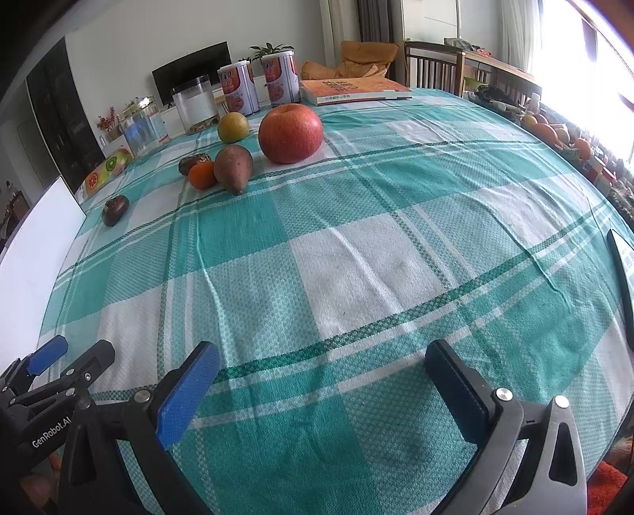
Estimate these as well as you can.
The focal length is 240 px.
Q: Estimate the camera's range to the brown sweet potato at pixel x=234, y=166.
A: 18.6 cm.
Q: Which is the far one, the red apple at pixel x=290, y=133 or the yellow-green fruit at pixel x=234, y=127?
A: The yellow-green fruit.
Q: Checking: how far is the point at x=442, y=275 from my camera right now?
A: 13.4 cm.
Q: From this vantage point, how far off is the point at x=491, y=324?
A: 11.0 cm.
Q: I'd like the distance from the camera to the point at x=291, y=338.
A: 12.1 cm.
